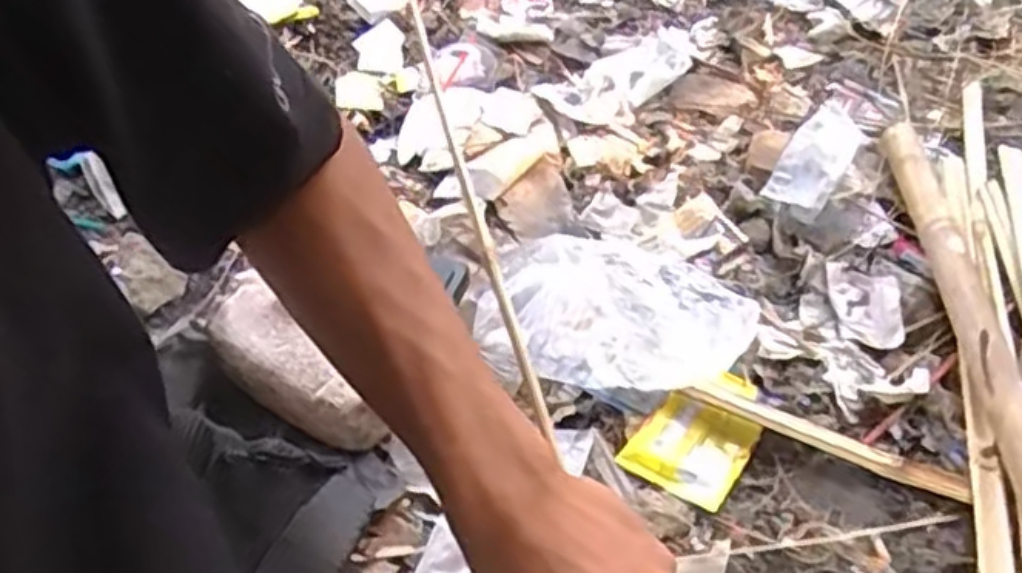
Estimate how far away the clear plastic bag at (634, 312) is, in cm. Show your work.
Edges: (477, 301), (757, 332)
Real size ~ 29.3 cm
Size in the image = sqrt((757 - 477)**2 + (332 - 301)**2) = 282 px
Focal length ~ 930 px
Depth = focal length * real size / size in the image = 930 * 29.3 / 282 = 96.6 cm
